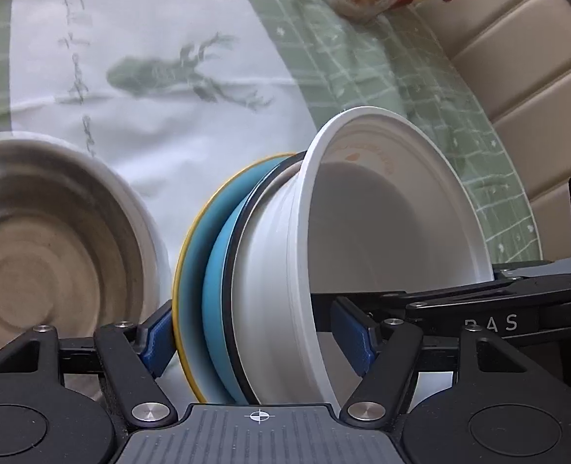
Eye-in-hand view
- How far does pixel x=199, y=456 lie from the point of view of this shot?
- 4.9 cm from the camera.
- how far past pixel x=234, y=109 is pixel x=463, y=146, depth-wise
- Pixel x=463, y=146 is 23.1 cm farther back.
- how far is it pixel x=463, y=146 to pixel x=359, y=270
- 48.6 cm
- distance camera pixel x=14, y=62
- It's about 23.2 cm away.
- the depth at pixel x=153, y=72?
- Around 30.4 cm.
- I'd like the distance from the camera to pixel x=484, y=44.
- Depth: 66.3 cm.
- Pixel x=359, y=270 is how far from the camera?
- That's 19.6 cm.
